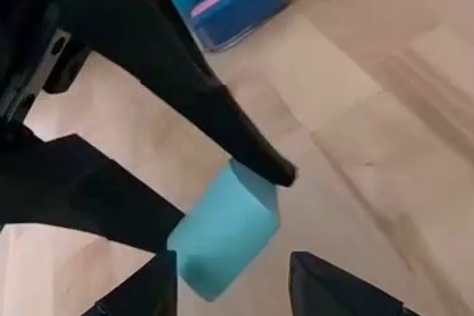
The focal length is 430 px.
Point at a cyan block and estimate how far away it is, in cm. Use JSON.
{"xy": [225, 231], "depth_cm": 11.0}
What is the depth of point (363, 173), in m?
0.21
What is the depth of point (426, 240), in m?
0.18
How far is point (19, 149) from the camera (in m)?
0.14
